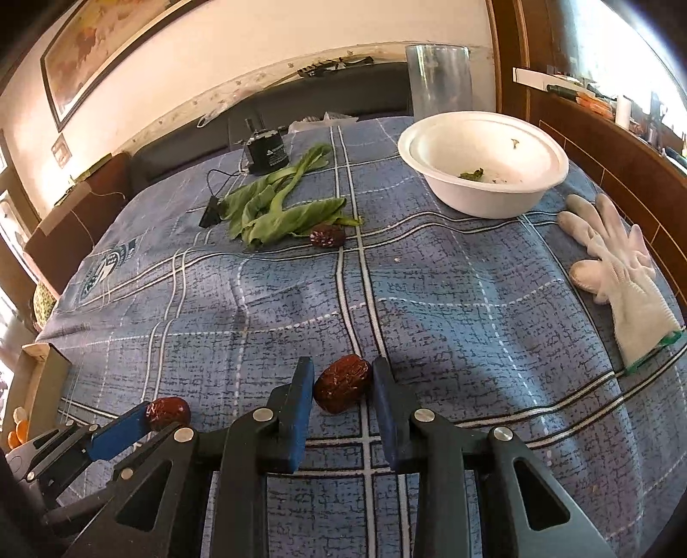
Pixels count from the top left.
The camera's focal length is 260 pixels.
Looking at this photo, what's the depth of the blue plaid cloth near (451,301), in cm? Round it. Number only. 14
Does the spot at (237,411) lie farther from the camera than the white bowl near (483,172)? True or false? false
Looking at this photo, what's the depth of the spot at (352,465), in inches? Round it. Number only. 4
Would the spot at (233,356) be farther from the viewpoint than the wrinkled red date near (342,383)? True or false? true
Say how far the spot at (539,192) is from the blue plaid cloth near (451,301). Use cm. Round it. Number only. 12
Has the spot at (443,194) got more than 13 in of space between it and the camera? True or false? false
